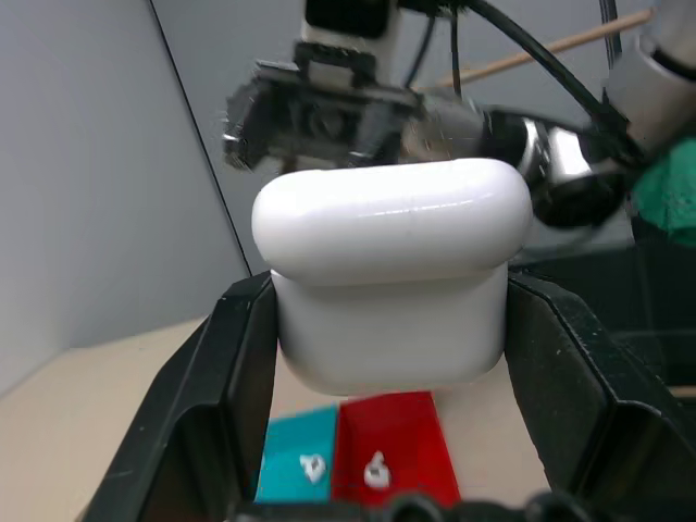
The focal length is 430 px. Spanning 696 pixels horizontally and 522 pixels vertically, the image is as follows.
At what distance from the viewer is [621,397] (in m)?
0.058

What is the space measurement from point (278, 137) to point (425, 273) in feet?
0.382

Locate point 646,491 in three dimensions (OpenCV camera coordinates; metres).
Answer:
(0.042, 0.032, 0.059)

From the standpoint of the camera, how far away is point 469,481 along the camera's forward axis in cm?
25.7

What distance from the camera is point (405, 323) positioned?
0.088m

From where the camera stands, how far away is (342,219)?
75 mm

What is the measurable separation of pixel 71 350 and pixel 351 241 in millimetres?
925

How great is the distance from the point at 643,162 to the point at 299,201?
0.300 meters

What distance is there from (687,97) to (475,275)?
0.248 m

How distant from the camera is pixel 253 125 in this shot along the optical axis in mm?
165

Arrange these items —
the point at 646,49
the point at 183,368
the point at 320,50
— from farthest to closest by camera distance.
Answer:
the point at 646,49 → the point at 320,50 → the point at 183,368

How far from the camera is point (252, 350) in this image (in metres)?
0.073

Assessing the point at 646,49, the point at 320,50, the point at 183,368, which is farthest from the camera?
the point at 646,49

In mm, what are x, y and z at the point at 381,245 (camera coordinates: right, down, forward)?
(6, -3, 76)

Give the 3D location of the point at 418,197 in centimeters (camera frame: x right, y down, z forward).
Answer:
(1.2, -1.1, 7.4)

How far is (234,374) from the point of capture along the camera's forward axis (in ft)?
0.207

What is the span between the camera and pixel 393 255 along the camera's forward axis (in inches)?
3.00

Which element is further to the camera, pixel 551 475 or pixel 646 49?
pixel 646 49

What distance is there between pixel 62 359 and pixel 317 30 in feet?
2.771

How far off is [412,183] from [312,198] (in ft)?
0.058

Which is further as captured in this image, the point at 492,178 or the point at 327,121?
the point at 327,121

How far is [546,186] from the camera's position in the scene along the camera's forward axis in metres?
0.308

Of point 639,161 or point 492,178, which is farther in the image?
point 639,161
